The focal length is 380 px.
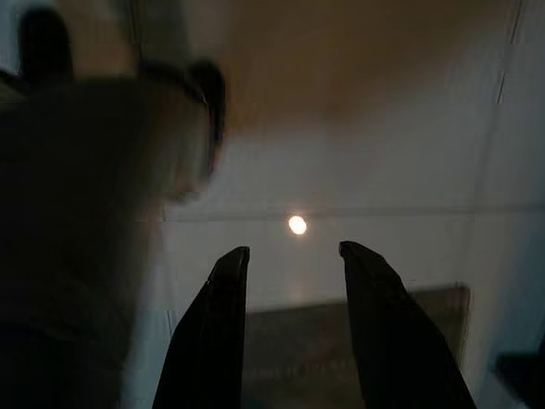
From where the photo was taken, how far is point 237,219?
684 mm

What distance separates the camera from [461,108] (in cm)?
63.6

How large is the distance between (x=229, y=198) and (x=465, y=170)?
433 millimetres

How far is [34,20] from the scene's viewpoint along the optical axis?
1.679ft

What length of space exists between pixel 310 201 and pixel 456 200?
0.915 ft

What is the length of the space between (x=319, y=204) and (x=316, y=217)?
1.03 inches

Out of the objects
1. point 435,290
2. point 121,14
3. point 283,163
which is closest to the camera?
point 121,14

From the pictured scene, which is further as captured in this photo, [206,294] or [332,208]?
[332,208]

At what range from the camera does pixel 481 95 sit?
63.1cm

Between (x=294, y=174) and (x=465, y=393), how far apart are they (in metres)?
0.599

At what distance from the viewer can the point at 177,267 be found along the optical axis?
712 mm

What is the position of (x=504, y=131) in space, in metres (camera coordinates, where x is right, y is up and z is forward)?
(0.410, 0.130, 0.660)

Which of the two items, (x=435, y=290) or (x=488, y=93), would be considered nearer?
(x=488, y=93)

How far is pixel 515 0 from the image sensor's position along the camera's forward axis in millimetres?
578

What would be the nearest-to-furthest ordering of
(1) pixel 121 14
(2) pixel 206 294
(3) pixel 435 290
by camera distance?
(2) pixel 206 294 < (1) pixel 121 14 < (3) pixel 435 290

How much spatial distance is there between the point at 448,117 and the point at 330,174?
22.2 cm

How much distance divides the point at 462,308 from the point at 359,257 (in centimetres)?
83.0

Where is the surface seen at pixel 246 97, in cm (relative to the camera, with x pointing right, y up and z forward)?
(-4.2, 17.0, 59.1)

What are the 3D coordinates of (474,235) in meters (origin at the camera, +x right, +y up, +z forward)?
(0.397, -0.060, 0.738)

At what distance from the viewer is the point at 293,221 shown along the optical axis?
693 mm

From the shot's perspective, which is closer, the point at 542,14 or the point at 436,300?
the point at 542,14

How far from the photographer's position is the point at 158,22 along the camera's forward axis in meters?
0.538

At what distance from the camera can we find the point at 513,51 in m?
0.607
